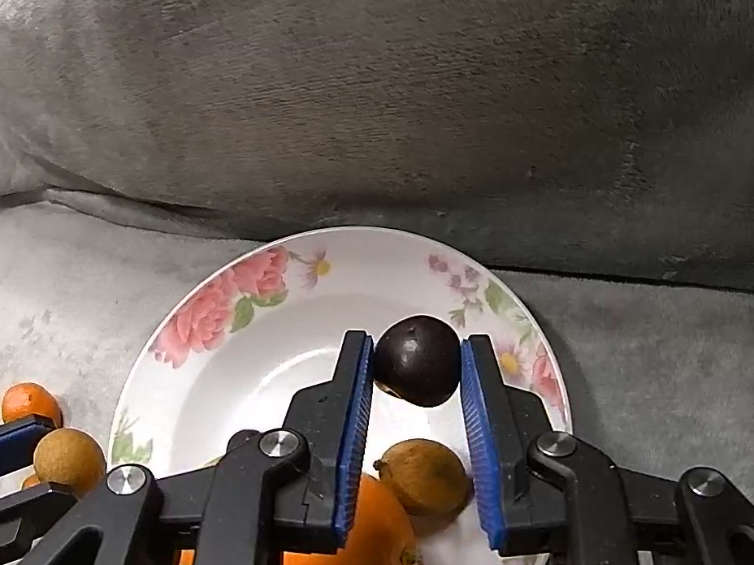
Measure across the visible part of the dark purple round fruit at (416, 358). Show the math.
True span ≈ 2.3 cm
Opposite edges: (416, 315), (416, 405)
Span in pixels = 405 - 315 = 90 px
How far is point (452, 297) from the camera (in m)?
0.182
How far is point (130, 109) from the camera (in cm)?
18.8
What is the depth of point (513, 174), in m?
0.169
